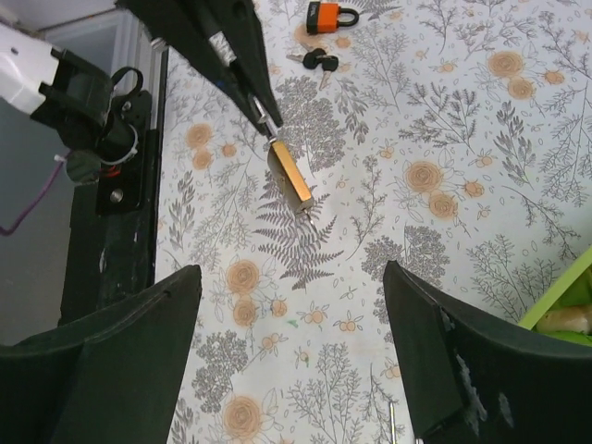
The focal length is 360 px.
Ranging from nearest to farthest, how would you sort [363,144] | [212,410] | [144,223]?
[212,410]
[363,144]
[144,223]

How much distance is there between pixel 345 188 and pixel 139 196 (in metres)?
0.274

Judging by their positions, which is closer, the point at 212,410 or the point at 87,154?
the point at 212,410

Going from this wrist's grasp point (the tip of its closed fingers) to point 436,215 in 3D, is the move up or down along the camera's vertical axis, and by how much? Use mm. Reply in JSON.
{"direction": "up", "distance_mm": 31}

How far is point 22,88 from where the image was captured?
14.29 inches

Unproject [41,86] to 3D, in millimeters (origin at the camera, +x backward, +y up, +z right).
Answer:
(-369, 143, -262)

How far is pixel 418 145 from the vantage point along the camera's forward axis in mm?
429

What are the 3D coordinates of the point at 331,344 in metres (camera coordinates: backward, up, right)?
(-0.376, -0.123, 0.037)

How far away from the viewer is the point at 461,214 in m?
0.392

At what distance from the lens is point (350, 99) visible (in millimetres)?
472

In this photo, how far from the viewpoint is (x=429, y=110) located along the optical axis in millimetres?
442

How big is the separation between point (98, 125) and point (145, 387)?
0.412m

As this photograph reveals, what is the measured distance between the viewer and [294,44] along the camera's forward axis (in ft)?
1.719

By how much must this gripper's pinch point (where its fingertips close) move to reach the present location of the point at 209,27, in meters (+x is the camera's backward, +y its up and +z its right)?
(-0.059, 0.134, -0.049)

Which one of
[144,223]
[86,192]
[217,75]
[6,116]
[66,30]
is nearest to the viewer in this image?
[217,75]

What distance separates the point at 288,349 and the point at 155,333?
0.300 metres

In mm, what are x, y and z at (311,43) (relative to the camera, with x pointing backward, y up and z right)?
(-518, 261, 21)

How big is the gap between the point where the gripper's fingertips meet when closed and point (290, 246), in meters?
0.272

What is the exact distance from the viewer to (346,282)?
1.292 feet

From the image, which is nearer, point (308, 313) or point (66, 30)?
point (308, 313)

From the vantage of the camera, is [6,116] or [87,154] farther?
[6,116]

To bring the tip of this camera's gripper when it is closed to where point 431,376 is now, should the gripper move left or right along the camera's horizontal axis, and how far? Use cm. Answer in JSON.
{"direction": "right", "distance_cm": 3.8}

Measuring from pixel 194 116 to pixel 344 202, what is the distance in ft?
0.844

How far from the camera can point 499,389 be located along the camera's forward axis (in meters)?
0.066

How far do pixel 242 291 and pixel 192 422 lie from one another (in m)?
0.144

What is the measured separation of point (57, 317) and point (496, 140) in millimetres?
574

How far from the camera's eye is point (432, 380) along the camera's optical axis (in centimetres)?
9.8
